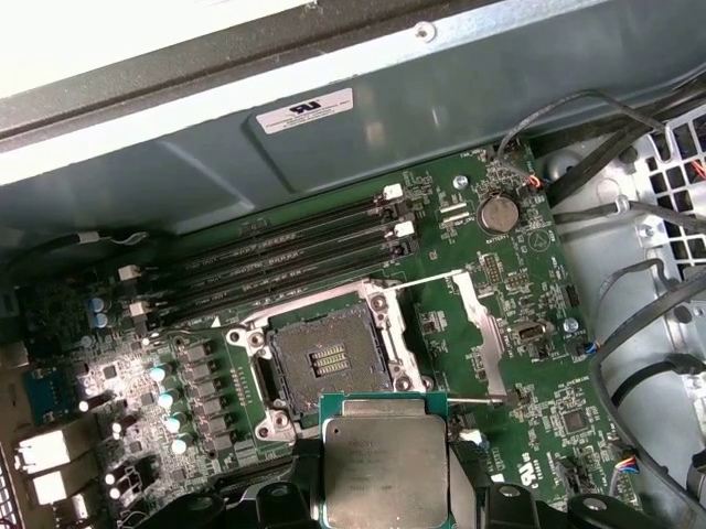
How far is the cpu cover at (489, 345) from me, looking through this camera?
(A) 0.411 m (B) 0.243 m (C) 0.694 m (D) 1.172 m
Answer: B
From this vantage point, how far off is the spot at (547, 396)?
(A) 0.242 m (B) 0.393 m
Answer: A
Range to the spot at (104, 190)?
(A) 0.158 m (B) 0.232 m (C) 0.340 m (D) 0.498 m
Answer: A
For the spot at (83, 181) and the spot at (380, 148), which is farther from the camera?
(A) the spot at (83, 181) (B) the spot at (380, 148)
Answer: B
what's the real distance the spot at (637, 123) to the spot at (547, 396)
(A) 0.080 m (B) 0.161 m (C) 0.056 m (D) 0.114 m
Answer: B
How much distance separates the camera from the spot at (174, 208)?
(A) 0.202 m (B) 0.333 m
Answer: A
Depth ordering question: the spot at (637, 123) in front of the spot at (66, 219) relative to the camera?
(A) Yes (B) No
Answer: B
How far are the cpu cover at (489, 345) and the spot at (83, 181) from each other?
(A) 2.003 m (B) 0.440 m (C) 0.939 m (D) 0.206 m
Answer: D
